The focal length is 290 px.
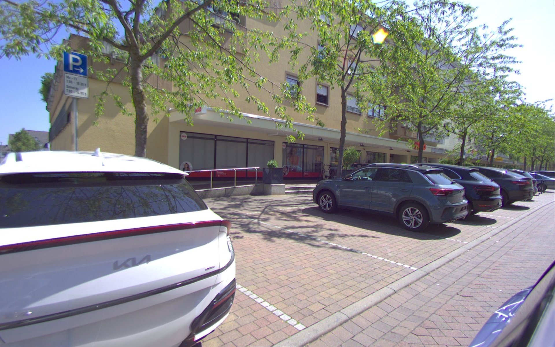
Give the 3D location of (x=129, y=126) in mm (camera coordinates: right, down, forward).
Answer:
(-5903, -1717, 11737)

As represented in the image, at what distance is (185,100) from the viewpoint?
701 centimetres

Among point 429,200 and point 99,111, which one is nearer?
point 429,200

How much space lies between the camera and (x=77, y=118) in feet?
34.7

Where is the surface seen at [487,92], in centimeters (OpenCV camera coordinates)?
(1393, -488, 1871)

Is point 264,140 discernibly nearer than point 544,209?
No

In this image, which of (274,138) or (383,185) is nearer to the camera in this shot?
(383,185)

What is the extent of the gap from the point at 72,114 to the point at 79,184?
10.7 metres

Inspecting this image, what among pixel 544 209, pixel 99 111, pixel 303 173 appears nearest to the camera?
pixel 99 111

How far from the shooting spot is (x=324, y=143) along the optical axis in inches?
771

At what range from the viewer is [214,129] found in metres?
14.2

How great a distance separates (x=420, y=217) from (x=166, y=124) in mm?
10551

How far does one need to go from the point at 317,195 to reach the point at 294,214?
123cm

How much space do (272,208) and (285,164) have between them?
8.55 metres

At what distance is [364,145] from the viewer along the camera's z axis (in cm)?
2264

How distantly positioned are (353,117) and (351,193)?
14.8 meters

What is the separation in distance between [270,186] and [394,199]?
5.97 m

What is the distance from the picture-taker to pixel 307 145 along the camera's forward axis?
64.5 feet

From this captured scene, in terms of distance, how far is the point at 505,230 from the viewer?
7.27m

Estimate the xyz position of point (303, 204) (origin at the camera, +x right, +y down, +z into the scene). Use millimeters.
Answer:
(1043, 1149, 10106)

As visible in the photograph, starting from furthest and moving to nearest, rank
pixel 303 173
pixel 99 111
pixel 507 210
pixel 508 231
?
pixel 303 173 > pixel 507 210 > pixel 99 111 > pixel 508 231

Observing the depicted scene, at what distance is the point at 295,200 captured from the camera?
10.7m

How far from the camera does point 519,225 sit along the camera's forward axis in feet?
26.5
